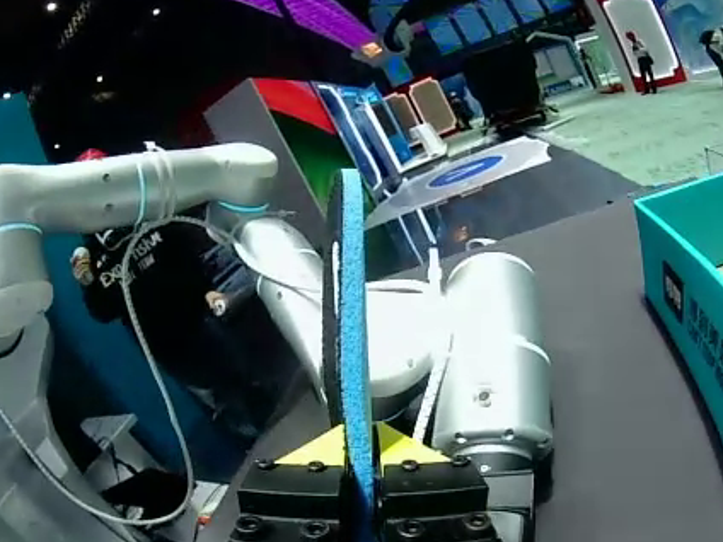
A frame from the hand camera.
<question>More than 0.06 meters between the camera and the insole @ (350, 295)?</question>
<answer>yes</answer>
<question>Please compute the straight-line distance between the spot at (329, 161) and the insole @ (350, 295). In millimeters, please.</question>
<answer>6193</answer>
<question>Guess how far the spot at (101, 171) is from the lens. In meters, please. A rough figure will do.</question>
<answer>0.36</answer>
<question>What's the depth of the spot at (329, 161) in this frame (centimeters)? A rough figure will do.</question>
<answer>598</answer>
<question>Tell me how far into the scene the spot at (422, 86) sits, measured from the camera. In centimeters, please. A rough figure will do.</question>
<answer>684</answer>
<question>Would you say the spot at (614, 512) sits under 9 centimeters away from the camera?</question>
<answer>no</answer>
